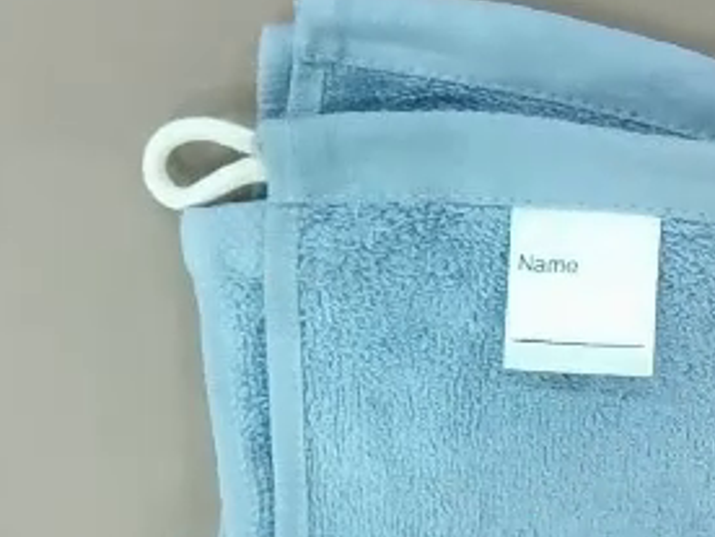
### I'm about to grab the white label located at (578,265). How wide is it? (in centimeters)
3.1 cm

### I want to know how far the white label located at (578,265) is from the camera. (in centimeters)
19.3 cm

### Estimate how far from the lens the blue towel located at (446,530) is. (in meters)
0.219 m

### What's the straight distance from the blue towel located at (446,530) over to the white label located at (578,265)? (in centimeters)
7.2 cm

